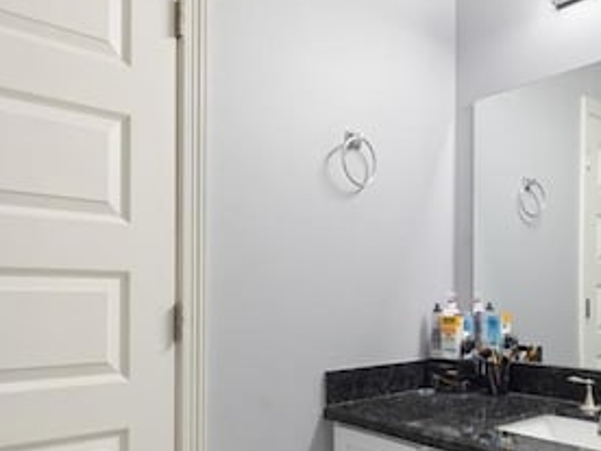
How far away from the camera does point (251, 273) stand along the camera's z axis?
171 cm

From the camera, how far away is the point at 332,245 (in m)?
1.89

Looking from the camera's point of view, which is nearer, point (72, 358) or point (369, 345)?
point (72, 358)

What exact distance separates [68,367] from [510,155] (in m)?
1.55

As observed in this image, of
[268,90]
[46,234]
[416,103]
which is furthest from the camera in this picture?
[416,103]

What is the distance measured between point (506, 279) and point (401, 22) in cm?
99

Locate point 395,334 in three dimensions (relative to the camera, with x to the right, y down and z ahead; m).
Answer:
(0.34, 0.38, 2.00)

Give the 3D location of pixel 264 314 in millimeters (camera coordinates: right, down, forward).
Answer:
(-94, 265, 1727)

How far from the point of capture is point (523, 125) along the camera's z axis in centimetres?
203

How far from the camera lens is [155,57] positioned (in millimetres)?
1597

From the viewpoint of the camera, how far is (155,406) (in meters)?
1.51

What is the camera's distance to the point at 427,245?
6.99ft

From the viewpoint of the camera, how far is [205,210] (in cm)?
163

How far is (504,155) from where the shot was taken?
209 centimetres

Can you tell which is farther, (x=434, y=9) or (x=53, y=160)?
(x=434, y=9)

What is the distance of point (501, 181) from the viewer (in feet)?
6.88

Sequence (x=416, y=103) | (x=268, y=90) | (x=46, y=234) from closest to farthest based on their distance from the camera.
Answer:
(x=46, y=234), (x=268, y=90), (x=416, y=103)

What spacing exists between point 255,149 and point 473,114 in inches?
35.9

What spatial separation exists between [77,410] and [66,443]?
0.08 meters

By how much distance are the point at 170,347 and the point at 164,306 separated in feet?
0.35

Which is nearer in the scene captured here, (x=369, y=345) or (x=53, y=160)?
(x=53, y=160)

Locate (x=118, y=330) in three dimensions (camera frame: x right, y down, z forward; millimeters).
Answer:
(-421, 258, 1478)

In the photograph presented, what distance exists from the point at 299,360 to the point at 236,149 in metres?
0.64
